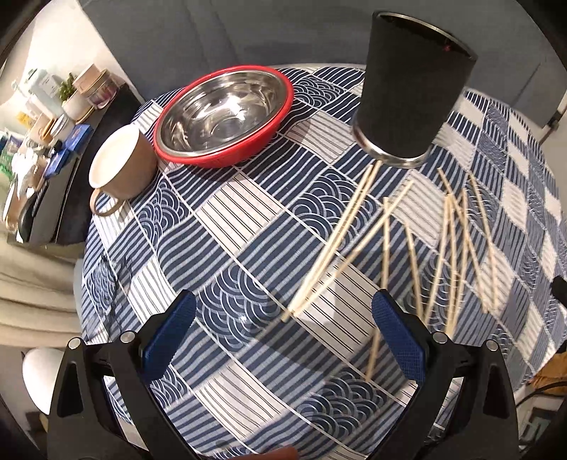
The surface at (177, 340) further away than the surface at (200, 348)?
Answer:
no
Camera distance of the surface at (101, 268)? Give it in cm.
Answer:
Roughly 23.2 cm from the viewpoint.
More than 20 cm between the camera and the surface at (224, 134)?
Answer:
yes
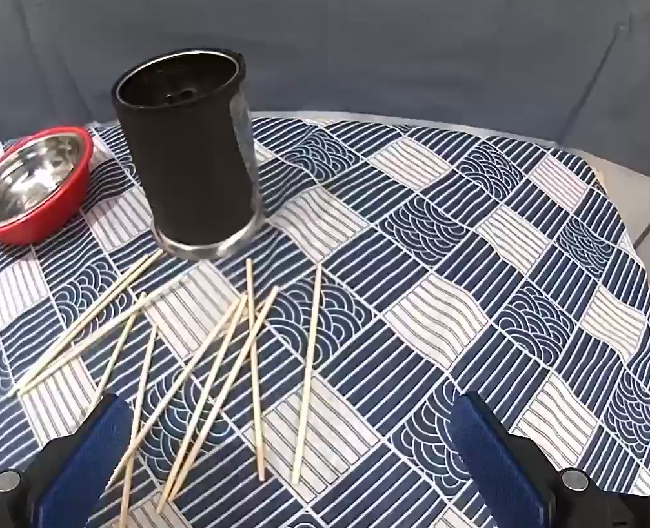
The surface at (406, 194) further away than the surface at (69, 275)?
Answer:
yes
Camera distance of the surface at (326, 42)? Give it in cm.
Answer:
Roughly 41.7 cm from the viewpoint.
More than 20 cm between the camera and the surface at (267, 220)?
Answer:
yes
